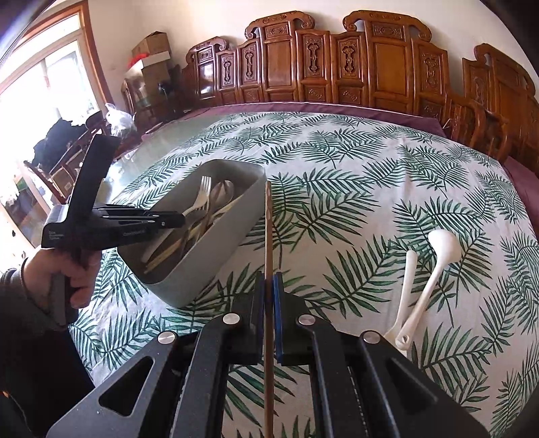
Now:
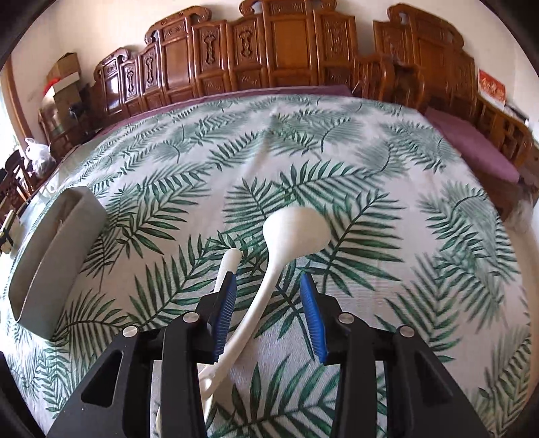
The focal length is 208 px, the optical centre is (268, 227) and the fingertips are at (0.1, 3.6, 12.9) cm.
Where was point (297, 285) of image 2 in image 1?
[445, 281]
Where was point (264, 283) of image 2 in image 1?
[434, 275]
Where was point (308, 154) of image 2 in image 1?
[438, 190]
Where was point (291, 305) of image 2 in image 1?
[443, 292]
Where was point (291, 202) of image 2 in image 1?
[436, 226]
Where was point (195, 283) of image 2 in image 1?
[386, 270]
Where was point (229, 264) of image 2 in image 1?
[413, 261]
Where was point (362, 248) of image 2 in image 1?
[473, 265]
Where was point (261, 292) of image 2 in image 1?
[431, 283]
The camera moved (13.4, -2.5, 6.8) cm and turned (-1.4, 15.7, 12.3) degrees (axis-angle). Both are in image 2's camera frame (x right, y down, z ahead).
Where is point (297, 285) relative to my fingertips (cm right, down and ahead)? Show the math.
Match in image 1: (445, 281)
Lens distortion: too large to triangulate
Depth by eye ≈ 14.6 cm
Right of the camera = (x − centre x) × depth / focal length = (297 − 268) × 14.6 / 208 = 2.0 cm
Down from the camera = (y − centre y) × depth / focal length = (285 − 227) × 14.6 / 208 = 4.1 cm
Offset = (right, down, depth) − fingertips = (2.0, 4.1, 14.6) − (0.1, 3.6, 12.9) = (1.9, 0.5, 1.7) cm
Is that point where the fingertips would close? maybe
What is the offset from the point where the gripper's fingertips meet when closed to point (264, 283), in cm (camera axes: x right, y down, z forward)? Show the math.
Match in image 1: (434, 275)
Lens distortion: too large to triangulate
Depth by eye ≈ 13.8 cm
Right of the camera = (x − centre x) × depth / focal length = (264 − 268) × 13.8 / 208 = -0.3 cm
Down from the camera = (y − centre y) × depth / focal length = (283 − 227) × 13.8 / 208 = 3.7 cm
Offset = (right, down, depth) − fingertips = (-0.3, 3.7, 13.8) − (0.1, 3.6, 12.9) = (-0.4, 0.1, 0.9) cm
Is that point where the fingertips would close? maybe
